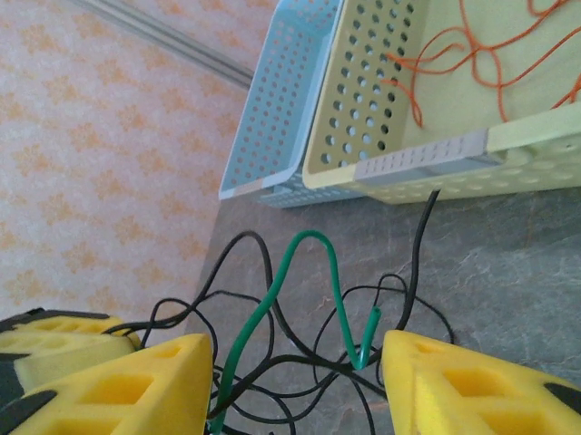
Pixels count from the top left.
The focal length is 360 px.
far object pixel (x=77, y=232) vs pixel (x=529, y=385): pixel (x=77, y=232)
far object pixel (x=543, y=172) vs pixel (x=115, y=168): pixel (x=115, y=168)
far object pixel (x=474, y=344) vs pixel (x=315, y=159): pixel (x=315, y=159)
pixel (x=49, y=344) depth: 143 millimeters
